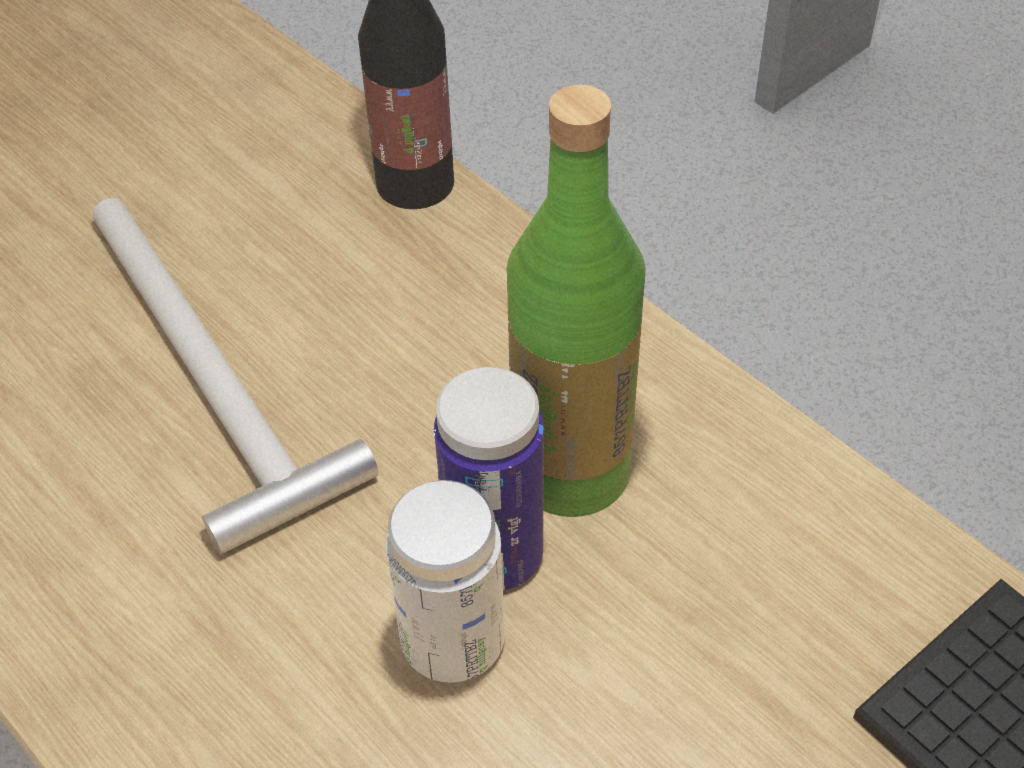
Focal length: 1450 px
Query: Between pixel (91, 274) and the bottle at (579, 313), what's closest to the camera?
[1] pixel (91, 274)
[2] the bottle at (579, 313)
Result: [2]
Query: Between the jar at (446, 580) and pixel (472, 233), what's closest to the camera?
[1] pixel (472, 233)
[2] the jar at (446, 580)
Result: [2]
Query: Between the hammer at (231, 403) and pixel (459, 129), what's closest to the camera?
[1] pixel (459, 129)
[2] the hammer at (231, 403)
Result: [2]
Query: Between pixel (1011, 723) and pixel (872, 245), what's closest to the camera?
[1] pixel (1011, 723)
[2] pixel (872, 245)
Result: [1]
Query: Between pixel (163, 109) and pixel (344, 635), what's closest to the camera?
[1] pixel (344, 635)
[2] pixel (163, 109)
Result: [1]
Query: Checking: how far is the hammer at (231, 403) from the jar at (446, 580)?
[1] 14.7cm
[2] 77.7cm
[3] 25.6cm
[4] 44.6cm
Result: [3]
